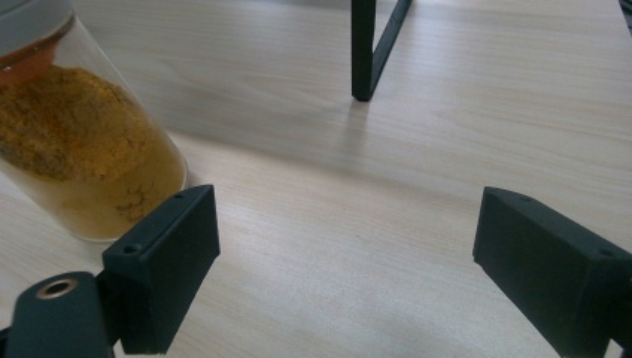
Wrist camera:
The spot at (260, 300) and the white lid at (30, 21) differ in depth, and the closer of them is the white lid at (30, 21).
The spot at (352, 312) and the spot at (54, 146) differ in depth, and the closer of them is the spot at (54, 146).
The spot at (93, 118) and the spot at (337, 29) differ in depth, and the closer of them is the spot at (93, 118).
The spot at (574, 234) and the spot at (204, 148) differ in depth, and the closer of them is the spot at (574, 234).
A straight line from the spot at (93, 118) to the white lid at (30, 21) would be 3 cm long.
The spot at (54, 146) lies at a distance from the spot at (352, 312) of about 12 cm.
